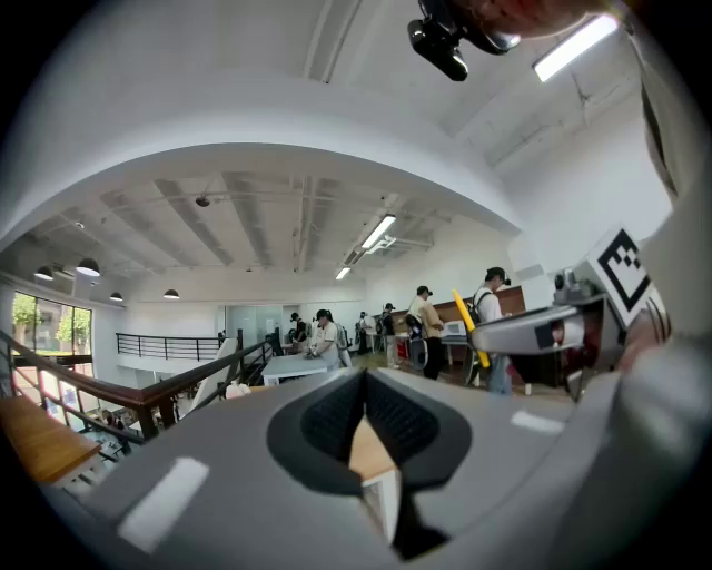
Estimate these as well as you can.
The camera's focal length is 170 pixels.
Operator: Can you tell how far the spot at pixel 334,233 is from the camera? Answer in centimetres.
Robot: In camera coordinates, the spot at pixel 334,233 has a depth of 407.8 cm.
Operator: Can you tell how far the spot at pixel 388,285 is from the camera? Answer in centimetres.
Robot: In camera coordinates, the spot at pixel 388,285 has a depth of 548.6 cm.
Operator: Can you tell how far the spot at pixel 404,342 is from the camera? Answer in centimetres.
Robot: In camera coordinates, the spot at pixel 404,342 has a depth of 473.5 cm.
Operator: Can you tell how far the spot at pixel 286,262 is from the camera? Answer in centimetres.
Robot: In camera coordinates, the spot at pixel 286,262 has a depth of 566.1 cm.
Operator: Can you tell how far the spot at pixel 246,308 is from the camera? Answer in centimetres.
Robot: In camera coordinates, the spot at pixel 246,308 has a depth of 601.6 cm.
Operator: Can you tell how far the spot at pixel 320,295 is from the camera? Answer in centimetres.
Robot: In camera coordinates, the spot at pixel 320,295 has a depth of 625.6 cm.
